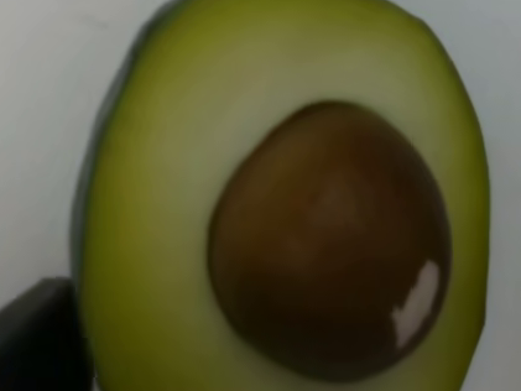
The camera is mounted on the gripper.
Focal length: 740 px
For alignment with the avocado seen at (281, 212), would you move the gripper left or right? Left
